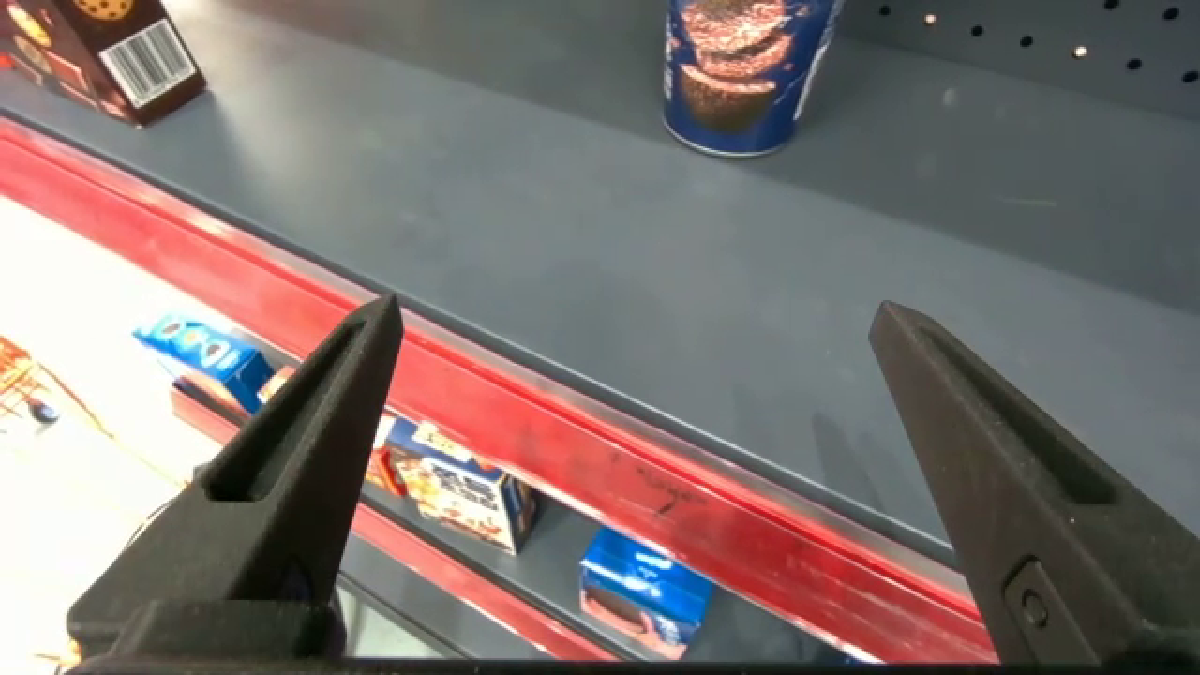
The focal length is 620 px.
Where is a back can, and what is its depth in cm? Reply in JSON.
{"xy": [747, 45], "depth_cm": 23.8}
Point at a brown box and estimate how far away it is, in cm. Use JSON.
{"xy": [98, 49], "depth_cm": 26.6}
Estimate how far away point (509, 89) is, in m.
0.306
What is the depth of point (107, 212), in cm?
27.6
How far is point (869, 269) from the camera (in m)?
0.234
